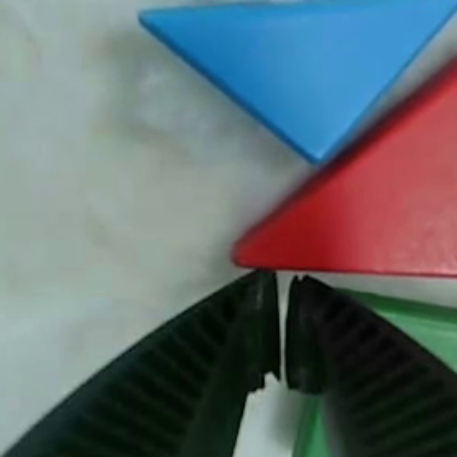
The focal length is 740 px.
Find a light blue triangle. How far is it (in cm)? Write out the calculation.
Location: (304, 64)
Edges: (301, 1), (314, 162)
Size in the image = √((314 - 301)² + (162 - 1)²) = 162 px
Actual size ≈ 2.4 cm
Depth = focal length · actual size / size in the image = 740 · 2.4 / 162 = 11.0 cm
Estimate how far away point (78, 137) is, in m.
0.119
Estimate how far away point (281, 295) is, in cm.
13.1
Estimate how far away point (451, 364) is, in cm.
12.8
